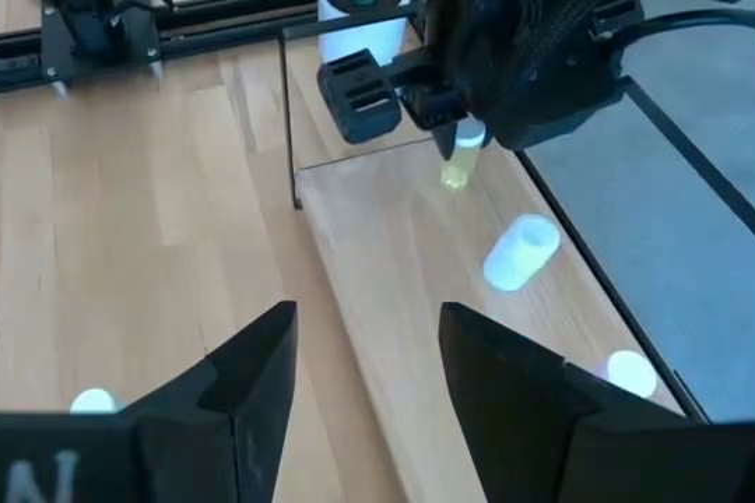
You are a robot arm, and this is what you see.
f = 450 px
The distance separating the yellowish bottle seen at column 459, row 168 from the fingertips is 282 mm.
